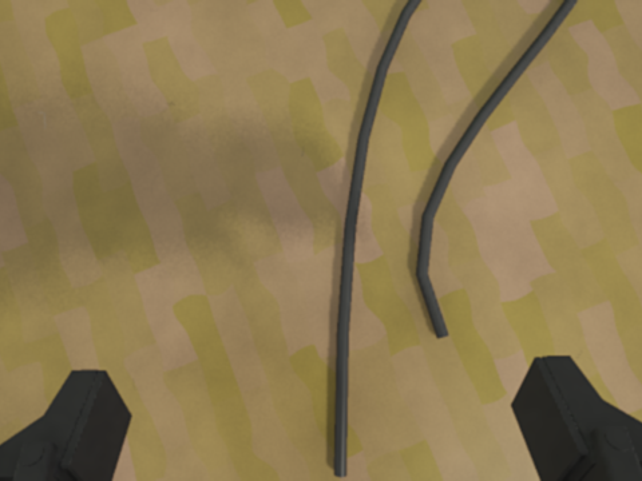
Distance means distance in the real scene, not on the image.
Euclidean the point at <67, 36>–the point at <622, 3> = 25.8 centimetres
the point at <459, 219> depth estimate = 19.4 centimetres
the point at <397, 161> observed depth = 19.7 centimetres
